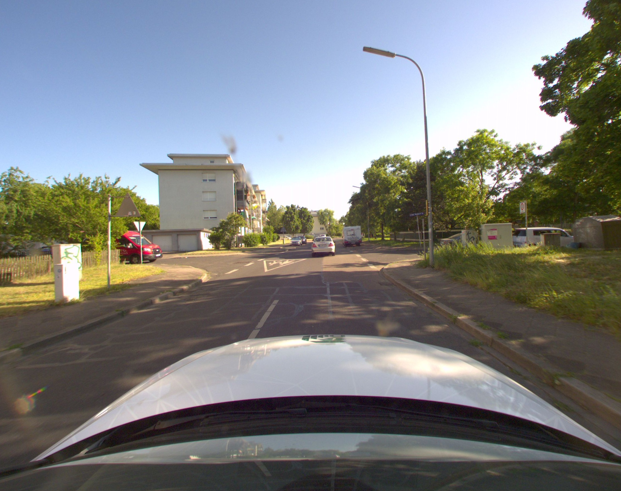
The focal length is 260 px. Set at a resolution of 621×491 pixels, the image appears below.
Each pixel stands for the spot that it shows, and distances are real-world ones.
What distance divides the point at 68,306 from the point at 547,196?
36.5 m

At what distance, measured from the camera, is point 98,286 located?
29.8 ft

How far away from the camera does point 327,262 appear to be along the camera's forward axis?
1509 cm

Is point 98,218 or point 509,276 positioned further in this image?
point 98,218

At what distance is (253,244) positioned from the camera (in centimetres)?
3803

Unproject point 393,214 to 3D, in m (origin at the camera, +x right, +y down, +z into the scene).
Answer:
(9.94, -3.66, 31.09)

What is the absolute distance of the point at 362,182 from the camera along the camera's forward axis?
34812 mm

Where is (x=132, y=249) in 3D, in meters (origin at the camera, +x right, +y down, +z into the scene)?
(-12.47, 0.25, 19.12)

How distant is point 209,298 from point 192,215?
35201 millimetres

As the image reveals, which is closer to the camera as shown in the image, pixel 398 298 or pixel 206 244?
pixel 398 298

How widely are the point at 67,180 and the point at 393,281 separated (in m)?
18.2

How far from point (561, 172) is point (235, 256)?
22.7 metres

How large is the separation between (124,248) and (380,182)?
84.0 feet

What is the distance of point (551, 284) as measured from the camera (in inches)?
202

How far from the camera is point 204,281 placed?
11.1 metres

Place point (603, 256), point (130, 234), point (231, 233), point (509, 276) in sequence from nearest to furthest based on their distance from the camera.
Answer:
1. point (509, 276)
2. point (603, 256)
3. point (130, 234)
4. point (231, 233)

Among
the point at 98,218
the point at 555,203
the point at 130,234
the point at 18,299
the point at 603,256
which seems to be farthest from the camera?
the point at 555,203

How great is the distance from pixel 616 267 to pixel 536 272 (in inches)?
109

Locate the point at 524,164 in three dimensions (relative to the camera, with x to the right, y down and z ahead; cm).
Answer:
(1945, -723, 2306)

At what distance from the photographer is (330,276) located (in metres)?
9.95

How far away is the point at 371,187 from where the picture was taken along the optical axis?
34.2 metres

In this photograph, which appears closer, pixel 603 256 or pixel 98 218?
pixel 603 256

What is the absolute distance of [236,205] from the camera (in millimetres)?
40697
